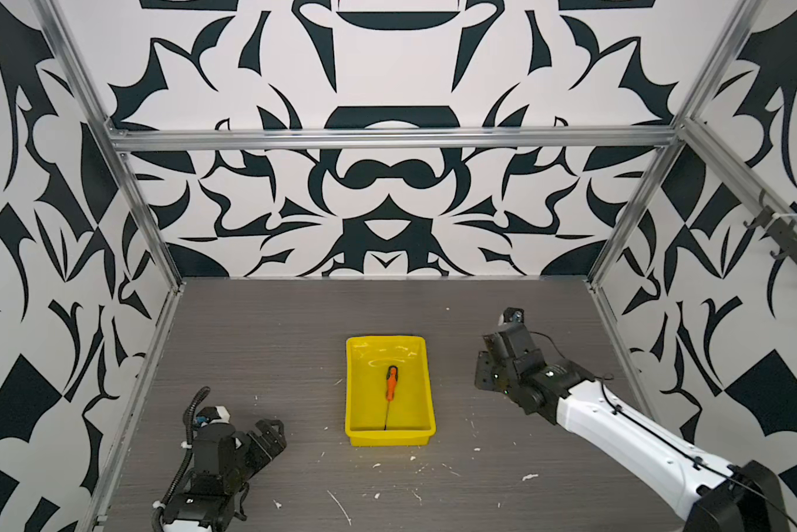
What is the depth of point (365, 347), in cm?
106.1
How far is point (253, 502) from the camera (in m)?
0.868
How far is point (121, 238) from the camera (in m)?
1.036
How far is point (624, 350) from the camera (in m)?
1.145
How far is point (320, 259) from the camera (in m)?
1.234
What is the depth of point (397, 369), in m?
1.025
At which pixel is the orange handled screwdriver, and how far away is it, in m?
(392, 375), 1.007 m
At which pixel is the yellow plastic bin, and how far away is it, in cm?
(389, 402), 98.3 cm
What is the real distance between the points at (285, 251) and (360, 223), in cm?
22.3
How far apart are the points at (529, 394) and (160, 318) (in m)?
1.012
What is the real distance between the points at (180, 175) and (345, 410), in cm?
66.1
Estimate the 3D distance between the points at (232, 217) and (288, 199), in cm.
16.0
